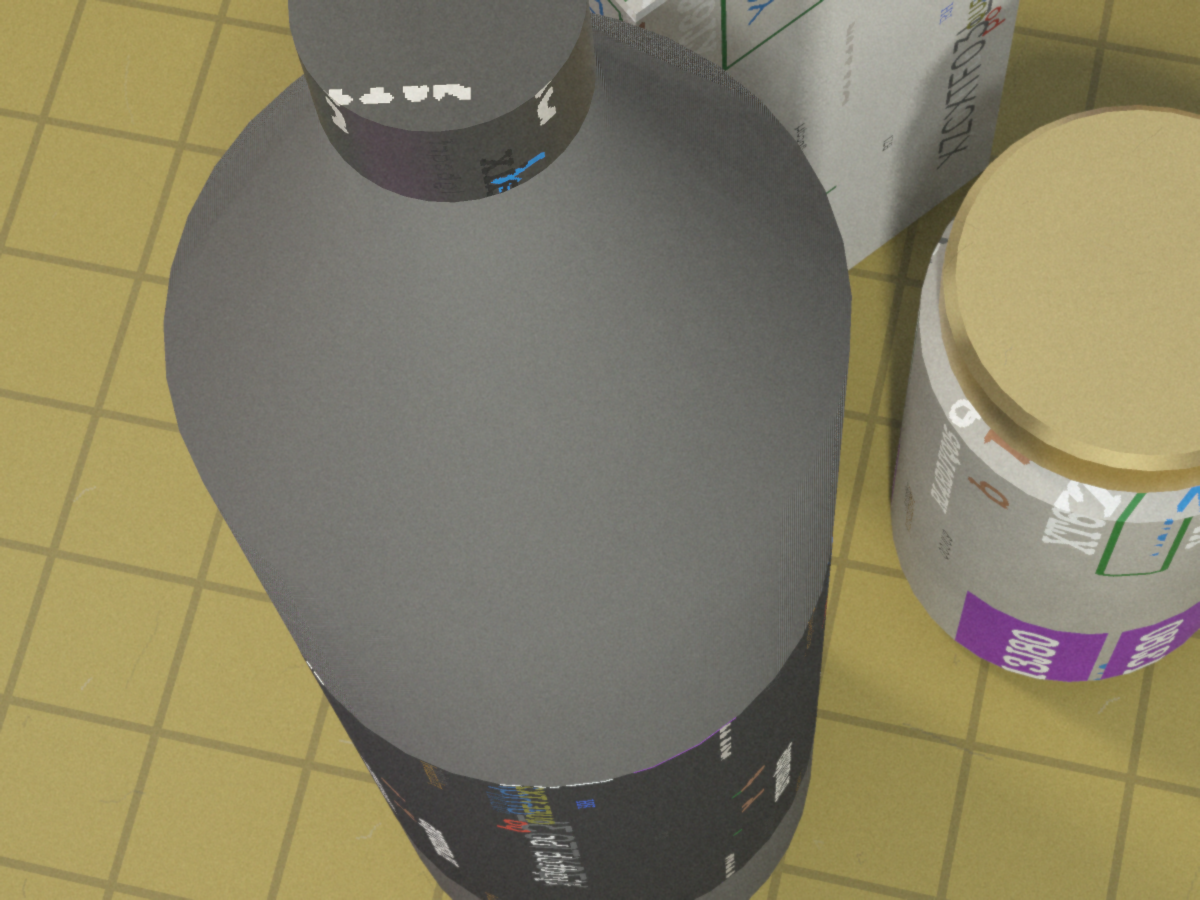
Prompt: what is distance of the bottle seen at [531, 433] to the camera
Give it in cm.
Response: 30.0

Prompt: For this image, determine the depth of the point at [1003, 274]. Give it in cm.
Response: 44.8

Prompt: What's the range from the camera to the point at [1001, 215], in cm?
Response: 45.2

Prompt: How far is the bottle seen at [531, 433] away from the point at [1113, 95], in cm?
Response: 33.6

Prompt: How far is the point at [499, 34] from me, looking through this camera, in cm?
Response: 26.2

